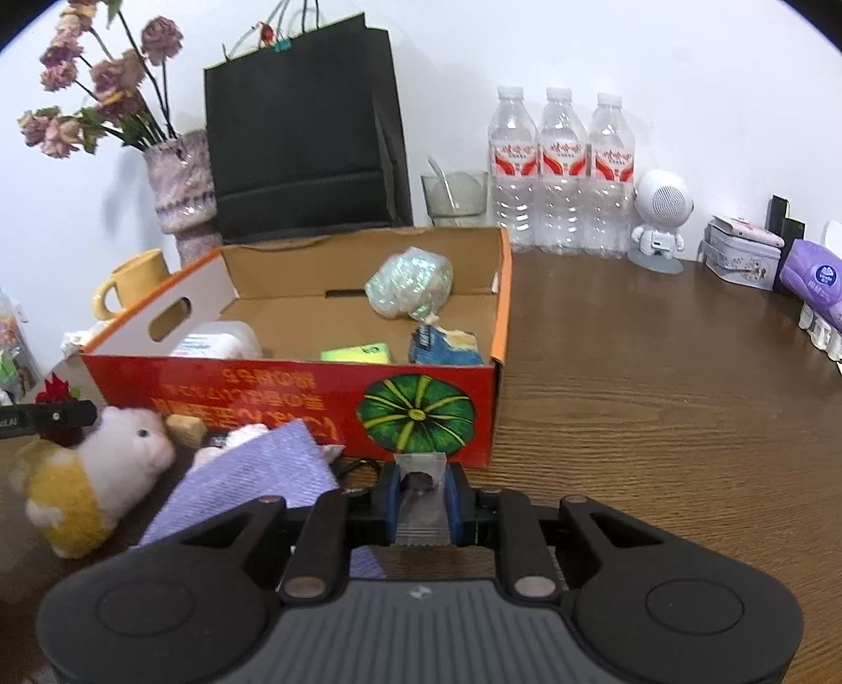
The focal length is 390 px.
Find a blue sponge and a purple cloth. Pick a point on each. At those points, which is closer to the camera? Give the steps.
Blue sponge: at (442, 345), depth ~ 26.5 cm
Purple cloth: at (253, 484), depth ~ 16.4 cm
Depths: 16.4 < 26.5
Answer: purple cloth
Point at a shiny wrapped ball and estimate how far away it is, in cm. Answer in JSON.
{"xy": [411, 284], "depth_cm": 32.3}
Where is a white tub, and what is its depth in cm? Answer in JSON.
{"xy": [221, 342], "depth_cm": 26.6}
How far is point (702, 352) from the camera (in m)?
0.283
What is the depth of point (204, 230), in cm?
50.4
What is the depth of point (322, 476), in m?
0.176
